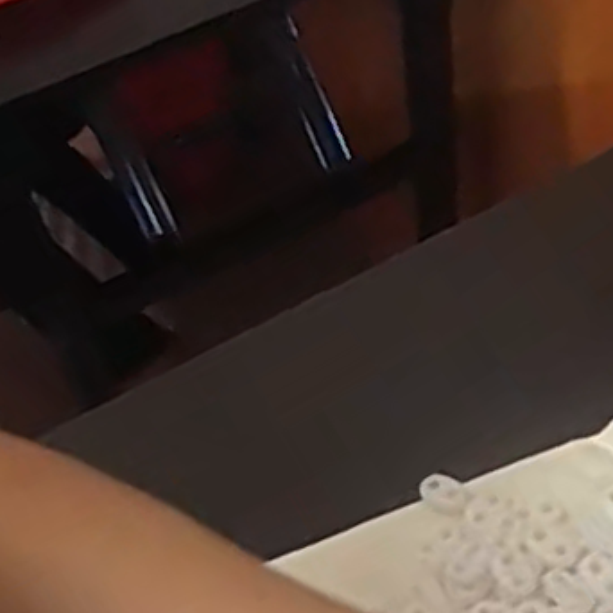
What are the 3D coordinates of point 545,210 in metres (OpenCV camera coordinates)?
(0.126, -0.050, 0.553)

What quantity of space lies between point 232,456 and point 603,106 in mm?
501

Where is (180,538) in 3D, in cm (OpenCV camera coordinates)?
(-4.2, 7.7, 36.0)

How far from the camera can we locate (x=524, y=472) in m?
0.464

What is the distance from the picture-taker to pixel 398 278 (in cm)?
55.2

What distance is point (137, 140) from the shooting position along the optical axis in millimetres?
1042

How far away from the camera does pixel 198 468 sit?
55.6 cm

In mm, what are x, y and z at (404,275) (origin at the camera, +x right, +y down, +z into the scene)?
(51, -16, 552)

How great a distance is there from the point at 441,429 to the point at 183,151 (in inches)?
22.24

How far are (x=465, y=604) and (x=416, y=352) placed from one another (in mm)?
173

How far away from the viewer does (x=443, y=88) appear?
0.954m

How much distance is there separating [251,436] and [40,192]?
585 mm

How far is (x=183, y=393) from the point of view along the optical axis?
21.15 inches

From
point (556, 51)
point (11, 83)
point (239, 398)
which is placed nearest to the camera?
point (239, 398)

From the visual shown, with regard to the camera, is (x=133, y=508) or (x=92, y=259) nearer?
(x=133, y=508)

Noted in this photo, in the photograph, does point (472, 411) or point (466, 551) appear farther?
point (472, 411)

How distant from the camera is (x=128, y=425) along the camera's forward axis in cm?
53.1

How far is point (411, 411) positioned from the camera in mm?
577

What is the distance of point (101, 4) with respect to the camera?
752mm

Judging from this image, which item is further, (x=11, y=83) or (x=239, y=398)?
(x=11, y=83)

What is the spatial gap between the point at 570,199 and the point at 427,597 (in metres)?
0.237

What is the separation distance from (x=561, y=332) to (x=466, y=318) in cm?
5.6

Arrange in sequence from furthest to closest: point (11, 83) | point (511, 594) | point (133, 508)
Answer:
point (11, 83) > point (511, 594) > point (133, 508)
